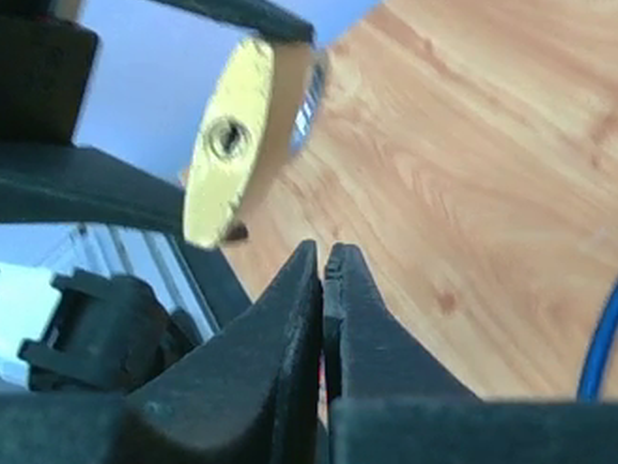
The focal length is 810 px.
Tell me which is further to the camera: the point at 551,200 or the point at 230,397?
the point at 551,200

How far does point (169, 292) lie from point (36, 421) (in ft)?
2.280

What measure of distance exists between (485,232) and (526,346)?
0.322ft

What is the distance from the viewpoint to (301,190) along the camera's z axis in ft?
2.305

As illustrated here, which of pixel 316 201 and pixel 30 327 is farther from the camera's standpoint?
pixel 316 201

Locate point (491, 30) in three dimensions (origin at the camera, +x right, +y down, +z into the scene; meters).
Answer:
(0.160, -0.176, 0.685)

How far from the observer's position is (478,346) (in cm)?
51.9

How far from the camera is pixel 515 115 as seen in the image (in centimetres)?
61.4

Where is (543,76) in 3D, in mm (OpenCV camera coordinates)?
(187, -124, 621)

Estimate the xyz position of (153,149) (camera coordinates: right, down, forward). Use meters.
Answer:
(-0.158, -0.086, 0.836)

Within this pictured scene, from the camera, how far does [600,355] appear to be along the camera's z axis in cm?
46.3

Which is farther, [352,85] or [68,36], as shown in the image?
[352,85]

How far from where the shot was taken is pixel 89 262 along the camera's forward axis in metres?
0.812

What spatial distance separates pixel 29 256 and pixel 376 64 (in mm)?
402

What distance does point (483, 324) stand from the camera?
526 mm

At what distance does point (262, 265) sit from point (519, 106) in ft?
0.803

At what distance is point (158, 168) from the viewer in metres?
0.848

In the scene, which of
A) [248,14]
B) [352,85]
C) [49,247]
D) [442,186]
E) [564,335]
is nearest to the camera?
[248,14]

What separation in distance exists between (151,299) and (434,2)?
408 mm

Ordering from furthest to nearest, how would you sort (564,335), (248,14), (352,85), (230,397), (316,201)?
(352,85)
(316,201)
(564,335)
(248,14)
(230,397)

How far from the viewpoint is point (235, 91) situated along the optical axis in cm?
21.0

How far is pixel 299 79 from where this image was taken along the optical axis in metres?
0.225
